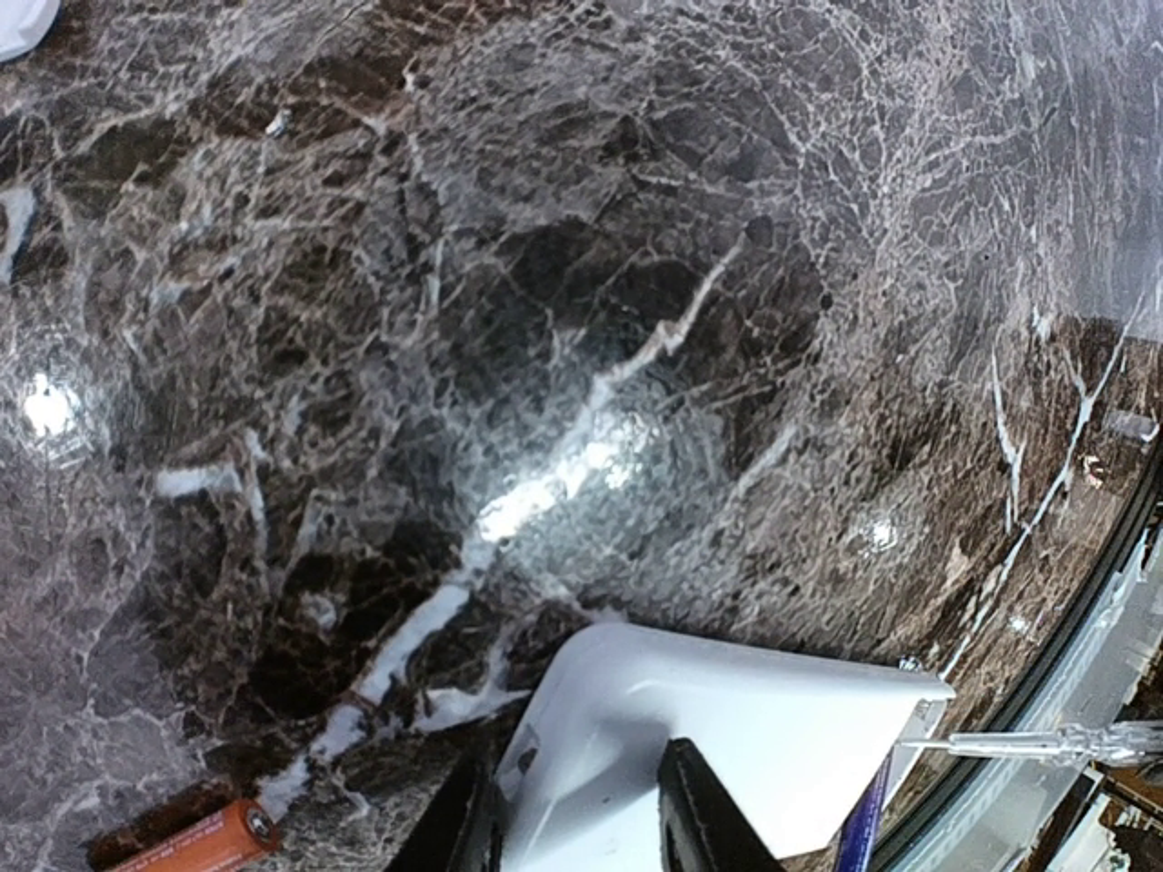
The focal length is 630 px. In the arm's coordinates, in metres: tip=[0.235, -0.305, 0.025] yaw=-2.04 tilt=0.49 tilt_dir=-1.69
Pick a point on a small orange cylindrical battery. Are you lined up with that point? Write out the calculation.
Small orange cylindrical battery: pixel (240, 834)
Going straight down, the gripper lands at: (581, 768)
Error right in the image ≈ -0.056 m
Error up in the image ≈ 0.000 m
Image right, in the arm's axes = (cos(yaw), sin(yaw)) = (cos(-2.04), sin(-2.04)) = (-0.452, -0.892)
Image up, in the arm's axes = (-sin(yaw), cos(yaw)) = (0.892, -0.452)
Move = error right × image right + error up × image up = -0.056 × (-0.452, -0.892) + 0.000 × (0.892, -0.452) = (0.025, 0.050) m
Goal = tip + move = (0.235, -0.305) + (0.025, 0.050) = (0.260, -0.255) m
Length of the move = √(0.025² + 0.050²) = 0.056 m
Lined up (within 0.02 m)? 0.056 ≥ 0.02, so no
